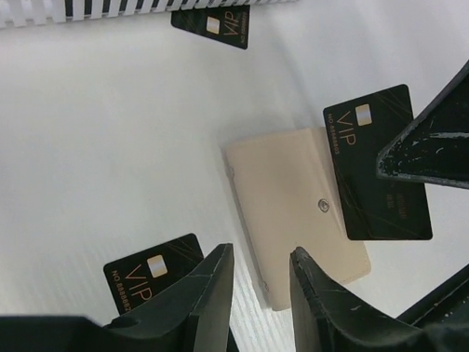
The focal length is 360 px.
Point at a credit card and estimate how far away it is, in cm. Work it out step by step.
Location: (381, 209)
Endpoints: (365, 96), (389, 240)
Apparent size = sqrt((389 - 365)^2 + (240 - 96)^2) = 146 px
Physical size ≈ 8.3 cm
Distance from the camera = focal length * physical size / apparent size = 360 * 8.3 / 146 = 20.5 cm
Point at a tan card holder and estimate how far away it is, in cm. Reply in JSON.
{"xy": [284, 176], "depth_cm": 22.7}
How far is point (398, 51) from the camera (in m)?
0.316
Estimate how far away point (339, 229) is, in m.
0.237
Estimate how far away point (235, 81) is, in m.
0.243
